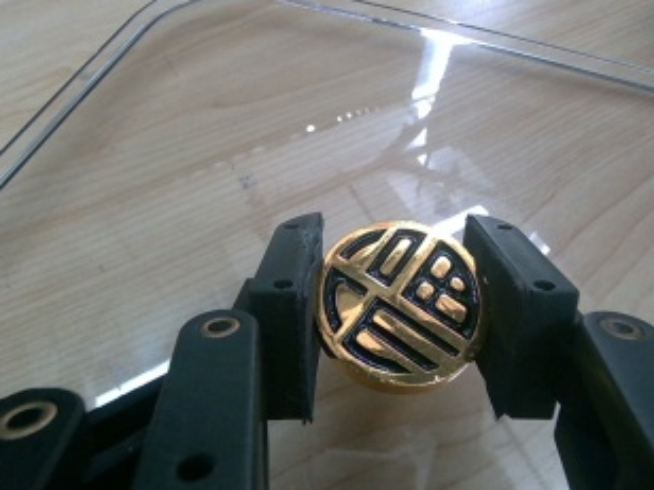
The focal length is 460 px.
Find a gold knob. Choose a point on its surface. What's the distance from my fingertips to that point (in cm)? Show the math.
Where the fingertips would meet: at (389, 268), depth ≈ 11.4 cm
Gold knob: at (400, 306), depth ≈ 8.6 cm
Forward = object depth - fingertip depth = 8.6 - 11.4 = -2.8 cm
Right of the fingertips ≈ 0.0 cm
Down from the fingertips ≈ 0.5 cm
Total distance = √(forward² + right² + down²) = √((-2.8)² + 0.0² + 0.5²) = 2.8 cm
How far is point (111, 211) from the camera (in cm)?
14.7
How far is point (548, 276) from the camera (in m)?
0.08
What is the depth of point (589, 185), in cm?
14.8
